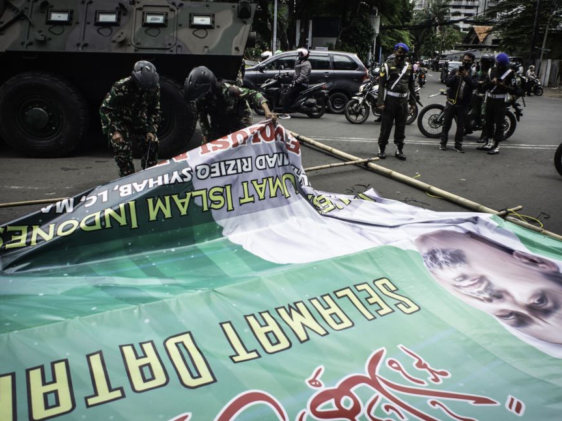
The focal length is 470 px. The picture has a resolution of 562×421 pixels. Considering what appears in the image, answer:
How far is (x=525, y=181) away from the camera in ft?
23.3

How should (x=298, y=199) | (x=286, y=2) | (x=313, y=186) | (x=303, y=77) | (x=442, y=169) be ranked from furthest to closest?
(x=286, y=2) > (x=303, y=77) > (x=442, y=169) > (x=313, y=186) > (x=298, y=199)

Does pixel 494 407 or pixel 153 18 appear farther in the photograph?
pixel 153 18

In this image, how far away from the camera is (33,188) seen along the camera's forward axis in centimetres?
614

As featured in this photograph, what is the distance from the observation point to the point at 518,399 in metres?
2.34

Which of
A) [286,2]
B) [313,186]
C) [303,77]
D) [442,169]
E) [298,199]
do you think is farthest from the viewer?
[286,2]

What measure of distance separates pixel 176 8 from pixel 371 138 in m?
4.73

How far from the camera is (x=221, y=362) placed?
2.49 m

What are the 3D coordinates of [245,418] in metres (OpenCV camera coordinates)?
(-0.16, 0.95, 2.17)

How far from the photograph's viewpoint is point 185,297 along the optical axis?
2.99 m

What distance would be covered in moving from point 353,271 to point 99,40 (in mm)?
5920

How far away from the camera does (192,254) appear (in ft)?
12.0

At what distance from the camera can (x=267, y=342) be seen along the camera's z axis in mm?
2672

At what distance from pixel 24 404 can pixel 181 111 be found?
5.95 m

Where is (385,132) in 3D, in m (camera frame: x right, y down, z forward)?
(1.75, -1.30, 7.89)

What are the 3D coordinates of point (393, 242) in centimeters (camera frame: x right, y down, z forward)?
(93, 26, 391)

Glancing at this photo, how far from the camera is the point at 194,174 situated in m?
3.96

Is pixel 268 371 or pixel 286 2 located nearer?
pixel 268 371

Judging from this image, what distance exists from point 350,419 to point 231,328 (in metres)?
0.87

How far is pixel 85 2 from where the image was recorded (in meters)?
7.44

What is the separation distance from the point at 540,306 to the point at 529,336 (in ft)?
1.40

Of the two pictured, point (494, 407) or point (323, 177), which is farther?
point (323, 177)

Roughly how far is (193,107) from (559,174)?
587 cm
